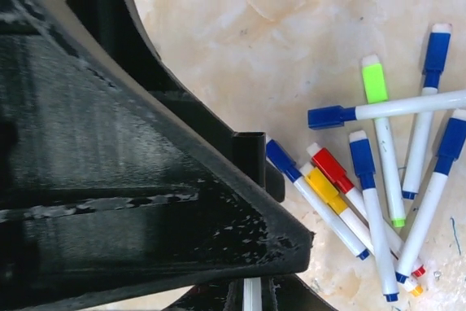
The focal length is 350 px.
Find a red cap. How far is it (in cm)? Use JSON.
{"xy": [324, 159], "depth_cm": 23.7}
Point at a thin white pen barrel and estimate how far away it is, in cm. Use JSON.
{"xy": [455, 99], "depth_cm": 19.8}
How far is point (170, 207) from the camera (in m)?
0.088
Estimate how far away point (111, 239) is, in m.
0.088
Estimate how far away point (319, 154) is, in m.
0.238
